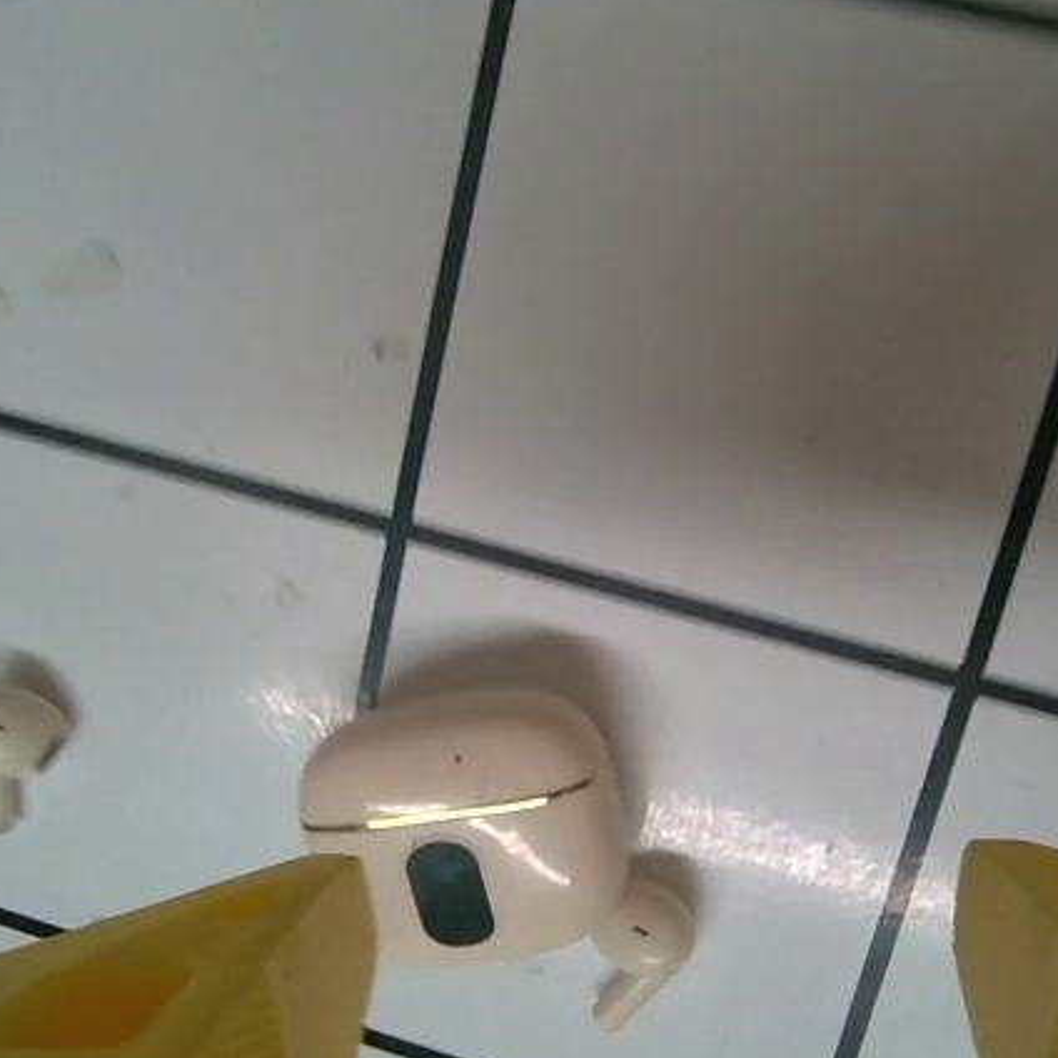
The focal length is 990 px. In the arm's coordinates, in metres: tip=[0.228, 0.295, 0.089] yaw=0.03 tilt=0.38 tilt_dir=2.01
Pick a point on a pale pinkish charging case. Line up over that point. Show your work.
Pale pinkish charging case: pixel (465, 822)
Where the gripper would land: (725, 686)
Error right in the picture: about -0.039 m
Error up in the picture: about -0.016 m
Picture right, in the arm's axes = (cos(yaw), sin(yaw)) = (cos(0.03), sin(0.03)) = (1.000, 0.030)
Picture up, in the arm's axes = (-sin(yaw), cos(yaw)) = (-0.030, 1.000)
Move = error right * picture right + error up * picture up = -0.039 * (1.000, 0.030) + (-0.016) * (-0.030, 1.000) = (-0.039, -0.017) m
Target = tip + move = (0.228, 0.295) + (-0.039, -0.017) = (0.189, 0.278) m
Length of the move = sqrt((-0.039)^2 + (-0.017)^2) = 0.043 m
Lined up already (within 0.02 m)? 0.043 >= 0.02, so no
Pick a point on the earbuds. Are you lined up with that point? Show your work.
Earbuds: pixel (645, 931)
Where the gripper would land: (725, 686)
Error right in the picture: about -0.014 m
Error up in the picture: about -0.041 m
Picture right, in the arm's axes = (cos(yaw), sin(yaw)) = (cos(0.03), sin(0.03)) = (1.000, 0.030)
Picture up, in the arm's axes = (-sin(yaw), cos(yaw)) = (-0.030, 1.000)
Move = error right * picture right + error up * picture up = -0.014 * (1.000, 0.030) + (-0.041) * (-0.030, 1.000) = (-0.013, -0.041) m
Target = tip + move = (0.228, 0.295) + (-0.013, -0.041) = (0.215, 0.254) m
Length of the move = sqrt((-0.013)^2 + (-0.041)^2) = 0.043 m
Lined up (within 0.02 m)? 0.043 >= 0.02, so no
